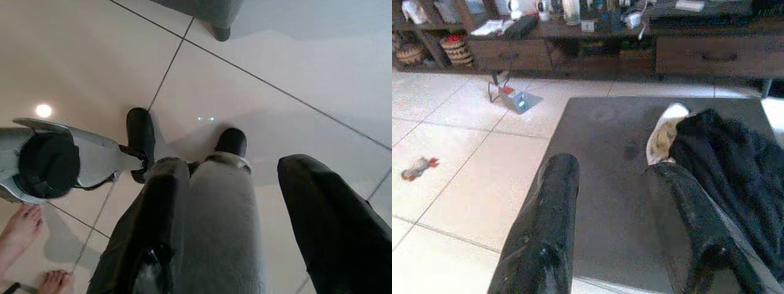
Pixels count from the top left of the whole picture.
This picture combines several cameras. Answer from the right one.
Taking depth into account, point (571, 114) and the garment seen at (734, 165) are 49.5cm apart.
Straight-line distance, point (655, 167) to point (689, 157): 38.8cm.
Measured in 3D, the distance from point (481, 140) to point (626, 190) is 101.7cm.
Between point (689, 157) and point (571, 114), the one that lies farther from the camera is point (571, 114).
Of point (481, 140) and the garment seen at (734, 165), the camera is farther from point (481, 140).
